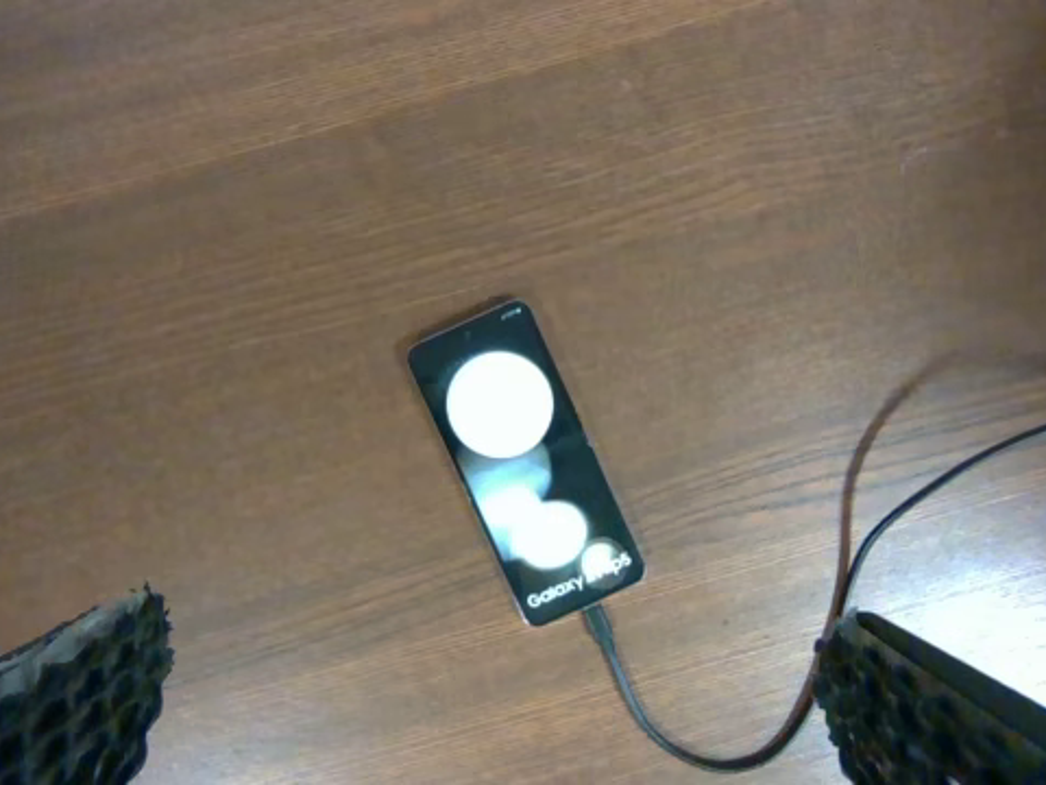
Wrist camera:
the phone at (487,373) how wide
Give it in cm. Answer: 7.0
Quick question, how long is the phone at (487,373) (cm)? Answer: 16.7
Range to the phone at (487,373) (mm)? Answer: 377
